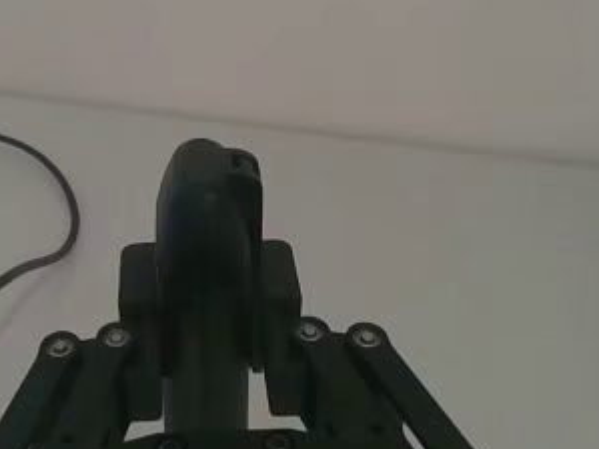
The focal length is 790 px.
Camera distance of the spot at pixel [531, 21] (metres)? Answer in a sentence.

Relative to the camera, the spot at pixel [531, 21] sits at a depth of 0.504 metres.

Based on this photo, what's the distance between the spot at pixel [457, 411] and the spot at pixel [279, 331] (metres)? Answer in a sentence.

The spot at pixel [457, 411] and the spot at pixel [279, 331] are 0.224 metres apart.

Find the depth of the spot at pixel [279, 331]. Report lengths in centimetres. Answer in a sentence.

The z-distance from the camera to the spot at pixel [279, 331] is 15.8 centimetres.

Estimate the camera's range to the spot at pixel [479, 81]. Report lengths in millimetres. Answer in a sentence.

Along the camera's viewing axis, the spot at pixel [479, 81] is 531 millimetres out.

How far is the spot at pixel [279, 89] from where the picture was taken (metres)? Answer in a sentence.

The z-distance from the camera to the spot at pixel [279, 89] is 0.551 metres.

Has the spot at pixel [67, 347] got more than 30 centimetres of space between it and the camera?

No.

